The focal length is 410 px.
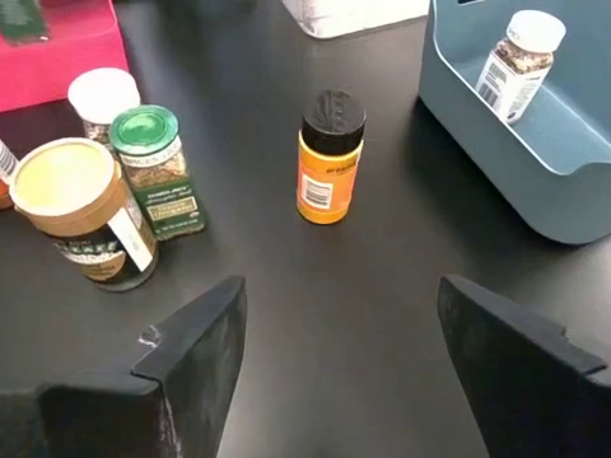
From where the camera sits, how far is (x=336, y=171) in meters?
0.30

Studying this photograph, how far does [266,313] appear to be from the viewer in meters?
0.32

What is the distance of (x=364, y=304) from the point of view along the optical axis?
1.075 ft

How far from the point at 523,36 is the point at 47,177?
0.38m

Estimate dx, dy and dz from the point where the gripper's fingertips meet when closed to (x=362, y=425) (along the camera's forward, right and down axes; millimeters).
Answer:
(173, 26, 117)

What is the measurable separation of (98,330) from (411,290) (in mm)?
243

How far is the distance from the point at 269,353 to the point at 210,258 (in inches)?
3.65

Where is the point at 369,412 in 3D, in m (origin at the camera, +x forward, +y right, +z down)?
(0.286, 0.045, 0.128)

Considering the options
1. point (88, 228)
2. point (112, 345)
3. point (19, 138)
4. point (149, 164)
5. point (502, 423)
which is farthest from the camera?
point (19, 138)

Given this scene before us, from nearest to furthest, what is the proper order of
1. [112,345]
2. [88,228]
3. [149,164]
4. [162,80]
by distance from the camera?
[88,228] < [149,164] < [112,345] < [162,80]

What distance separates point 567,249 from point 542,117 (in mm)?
165

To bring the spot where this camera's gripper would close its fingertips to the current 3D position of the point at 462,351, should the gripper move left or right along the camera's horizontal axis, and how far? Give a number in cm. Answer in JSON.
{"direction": "right", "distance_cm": 2.3}

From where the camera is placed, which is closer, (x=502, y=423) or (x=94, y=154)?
(x=502, y=423)

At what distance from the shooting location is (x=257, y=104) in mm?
444

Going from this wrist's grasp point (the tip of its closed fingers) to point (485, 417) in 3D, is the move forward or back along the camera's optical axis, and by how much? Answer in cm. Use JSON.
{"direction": "back", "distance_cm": 2.4}

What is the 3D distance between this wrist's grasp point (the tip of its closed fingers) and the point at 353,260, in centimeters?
24.1

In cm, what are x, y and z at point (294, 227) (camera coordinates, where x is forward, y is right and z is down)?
(36.4, -0.9, -0.2)

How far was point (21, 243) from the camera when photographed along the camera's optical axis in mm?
346

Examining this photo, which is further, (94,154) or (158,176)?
(158,176)

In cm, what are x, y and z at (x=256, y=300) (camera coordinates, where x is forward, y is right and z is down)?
(32.7, -3.8, 5.6)

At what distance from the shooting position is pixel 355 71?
0.48 meters

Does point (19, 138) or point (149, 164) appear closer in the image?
point (149, 164)

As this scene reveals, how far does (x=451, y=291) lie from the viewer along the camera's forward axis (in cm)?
9.8

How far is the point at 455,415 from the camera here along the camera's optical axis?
28.7 cm

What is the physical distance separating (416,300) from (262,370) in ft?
0.43

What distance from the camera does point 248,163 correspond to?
40.0 centimetres

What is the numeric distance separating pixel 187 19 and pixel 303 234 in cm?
34.8
